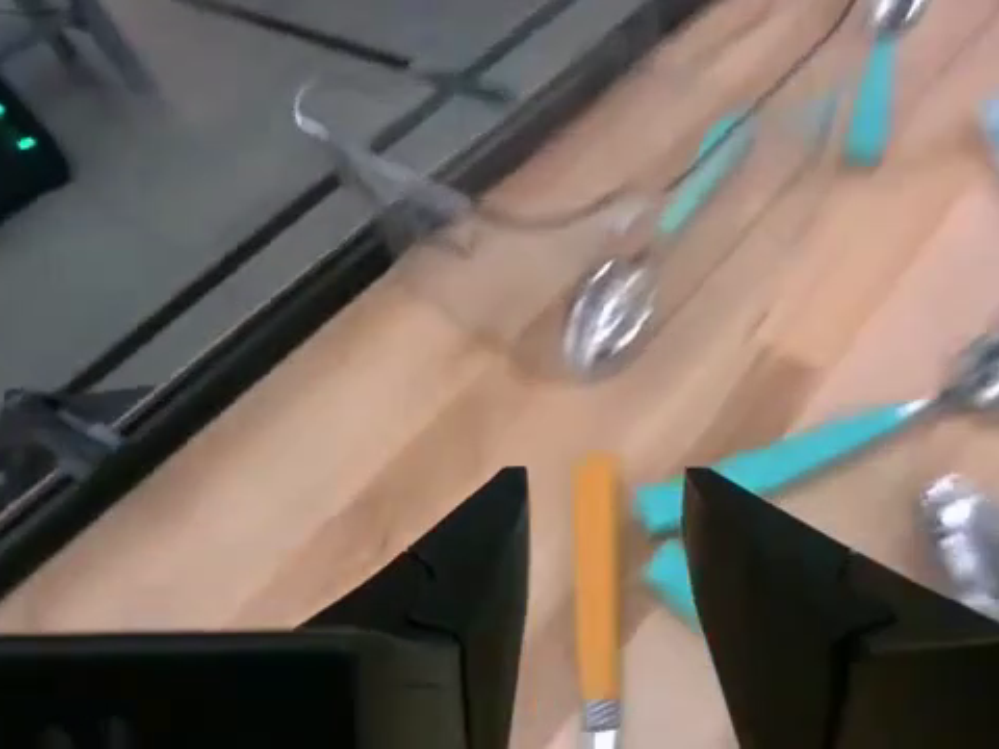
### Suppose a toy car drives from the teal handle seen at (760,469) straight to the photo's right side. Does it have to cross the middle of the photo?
No

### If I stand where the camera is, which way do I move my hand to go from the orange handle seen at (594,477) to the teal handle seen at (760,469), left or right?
Right

